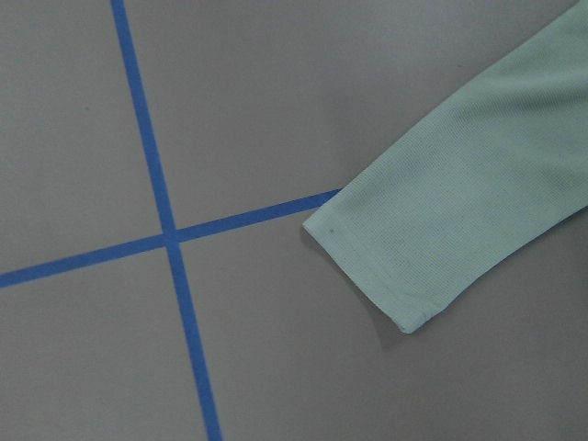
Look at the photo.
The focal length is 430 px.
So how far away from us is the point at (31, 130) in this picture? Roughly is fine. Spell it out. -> thirty-two centimetres
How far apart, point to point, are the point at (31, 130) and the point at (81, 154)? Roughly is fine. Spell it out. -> four centimetres
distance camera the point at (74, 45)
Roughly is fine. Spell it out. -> thirty-three centimetres
